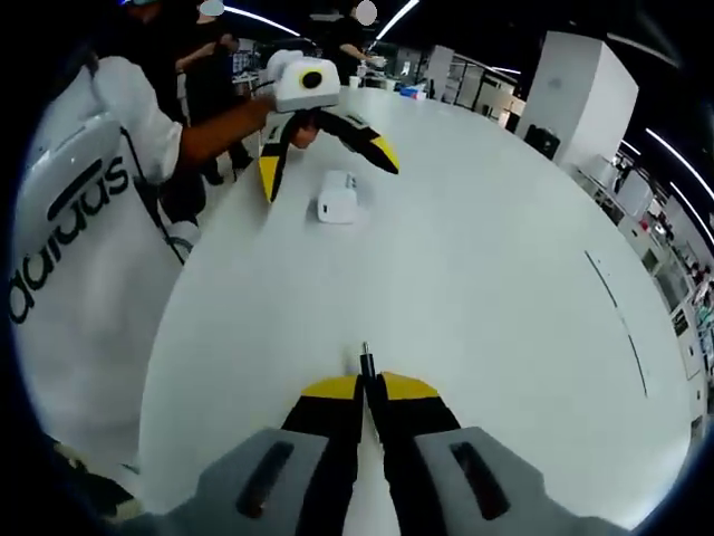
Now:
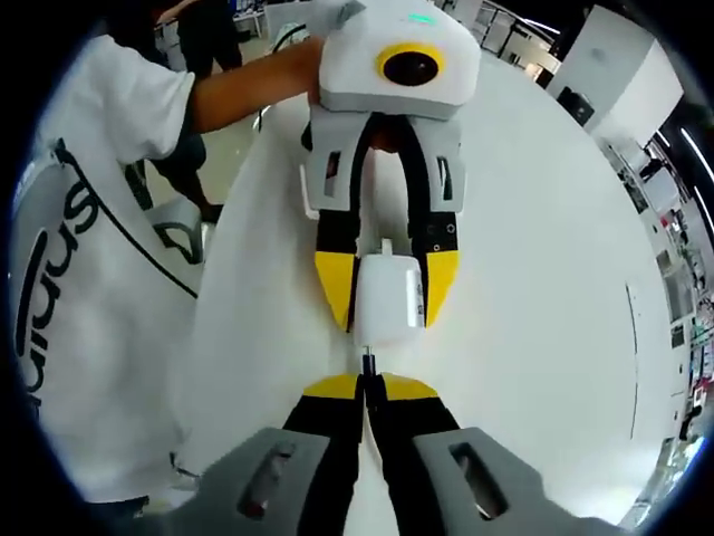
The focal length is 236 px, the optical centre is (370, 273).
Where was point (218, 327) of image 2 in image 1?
[201, 252]
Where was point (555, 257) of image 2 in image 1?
[485, 222]
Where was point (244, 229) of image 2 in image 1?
[232, 204]
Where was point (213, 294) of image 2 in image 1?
[203, 235]
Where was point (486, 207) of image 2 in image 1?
[413, 191]
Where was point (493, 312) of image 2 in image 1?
[415, 246]
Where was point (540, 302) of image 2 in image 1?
[469, 246]
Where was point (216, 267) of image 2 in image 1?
[209, 222]
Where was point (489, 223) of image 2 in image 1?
[413, 200]
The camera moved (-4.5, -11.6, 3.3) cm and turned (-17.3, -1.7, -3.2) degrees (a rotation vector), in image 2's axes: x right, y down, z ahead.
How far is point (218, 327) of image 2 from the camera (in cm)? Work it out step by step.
Match in image 1: (201, 252)
Lens distortion: too large to triangulate
Depth by eye ≈ 13.0 cm
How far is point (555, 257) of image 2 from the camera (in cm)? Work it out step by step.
Match in image 1: (485, 222)
Lens distortion: too large to triangulate
Depth by eye ≈ 20.3 cm
